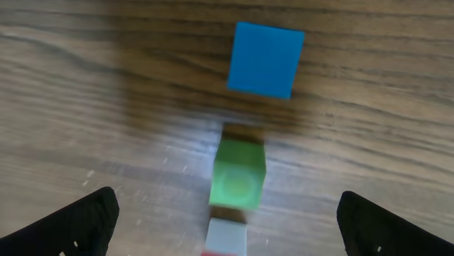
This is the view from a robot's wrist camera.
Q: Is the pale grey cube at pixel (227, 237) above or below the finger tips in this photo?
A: In the photo, the pale grey cube at pixel (227, 237) is below the finger tips.
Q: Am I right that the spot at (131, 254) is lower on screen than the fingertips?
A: Yes.
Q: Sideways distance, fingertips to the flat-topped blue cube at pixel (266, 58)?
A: For the flat-topped blue cube at pixel (266, 58): 0.013 m right.
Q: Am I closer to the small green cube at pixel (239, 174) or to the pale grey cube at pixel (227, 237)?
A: Nearer: the small green cube
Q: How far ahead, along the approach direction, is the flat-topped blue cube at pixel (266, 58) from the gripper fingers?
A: About 0.028 m.
